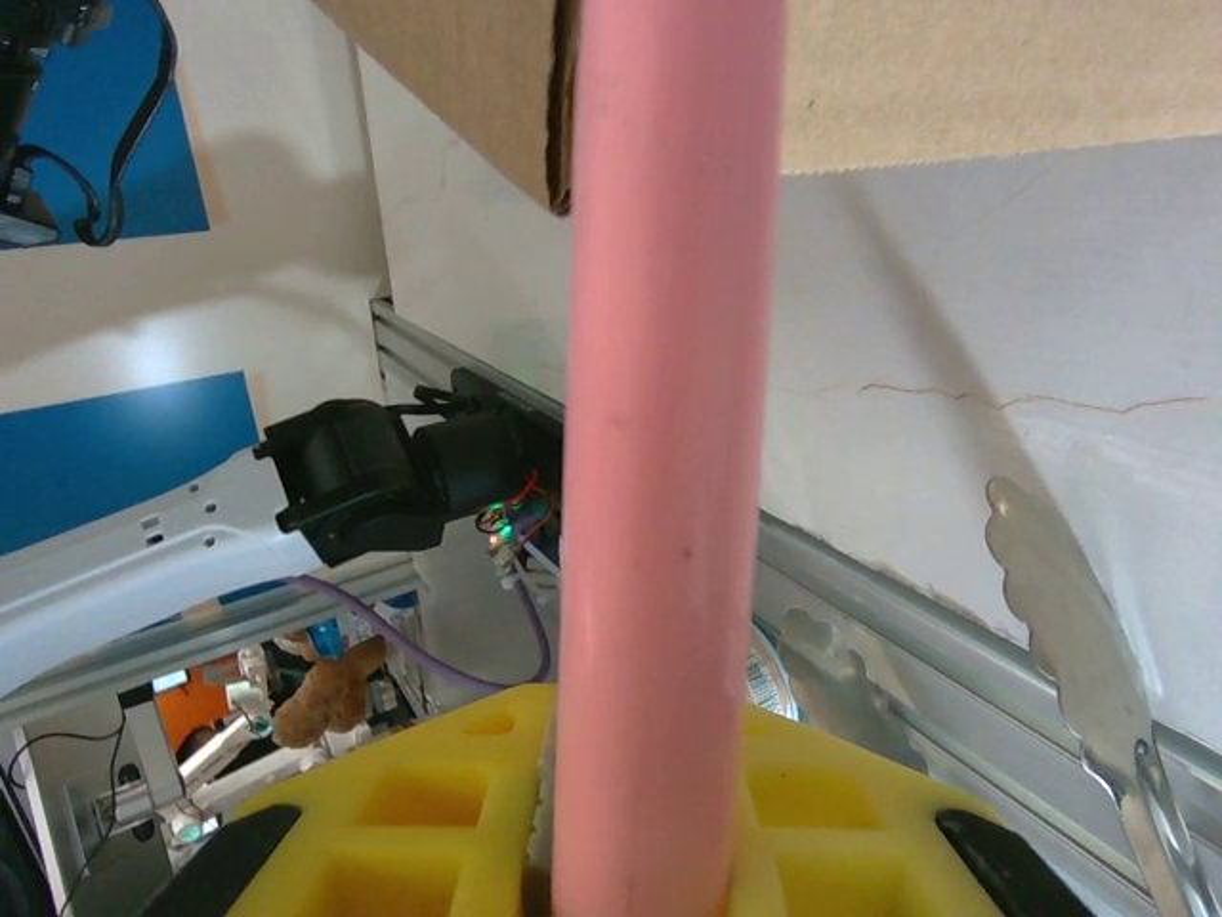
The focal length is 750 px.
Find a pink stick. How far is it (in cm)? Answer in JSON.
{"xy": [680, 75], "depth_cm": 4.6}
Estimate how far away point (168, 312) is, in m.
0.63
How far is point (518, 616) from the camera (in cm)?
59.7
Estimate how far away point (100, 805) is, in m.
0.78
